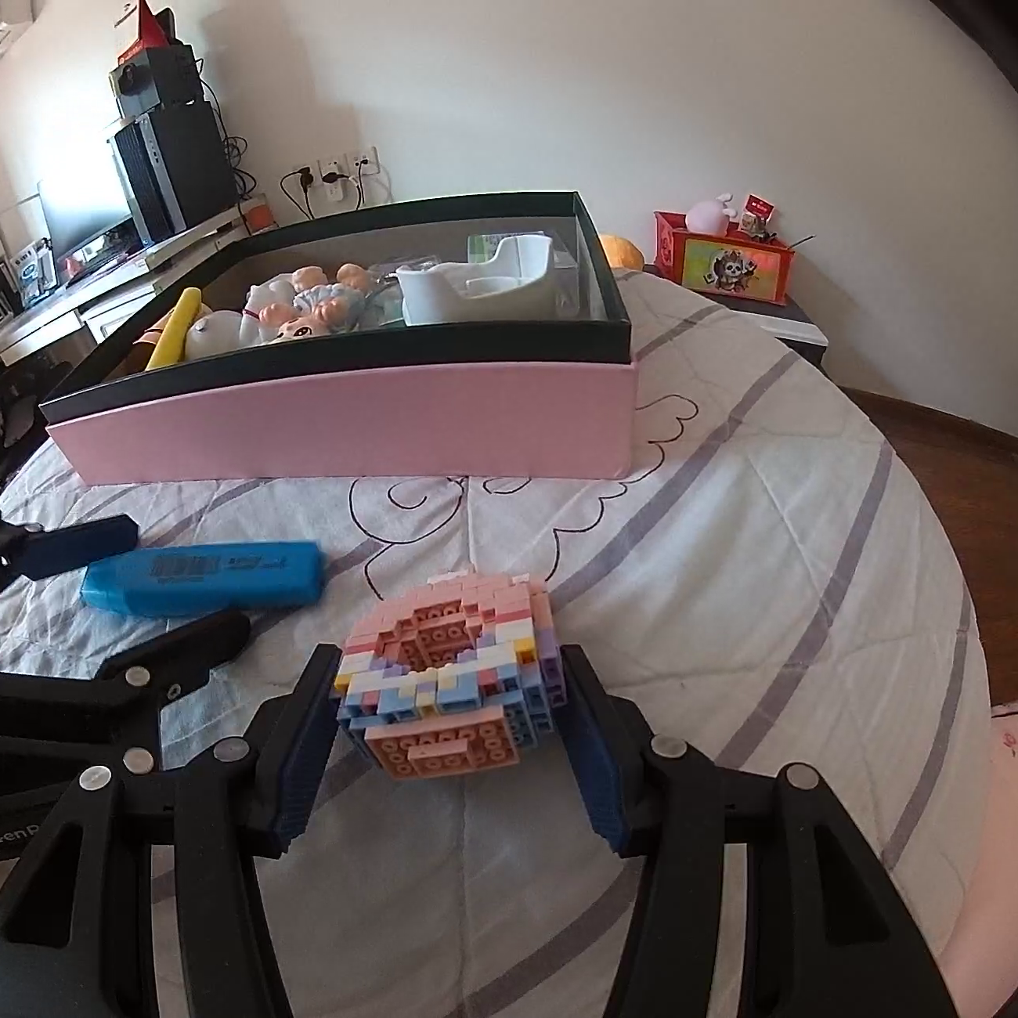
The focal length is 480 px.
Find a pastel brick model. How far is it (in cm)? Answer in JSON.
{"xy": [399, 687], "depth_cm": 9.2}
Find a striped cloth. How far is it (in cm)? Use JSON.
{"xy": [769, 588], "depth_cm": 12.0}
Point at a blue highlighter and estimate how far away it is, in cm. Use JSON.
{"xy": [200, 578], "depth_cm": 14.5}
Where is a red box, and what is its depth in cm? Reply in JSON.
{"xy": [734, 266], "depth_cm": 85.8}
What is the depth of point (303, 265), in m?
0.332
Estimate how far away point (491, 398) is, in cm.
14.6
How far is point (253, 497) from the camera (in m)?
0.185
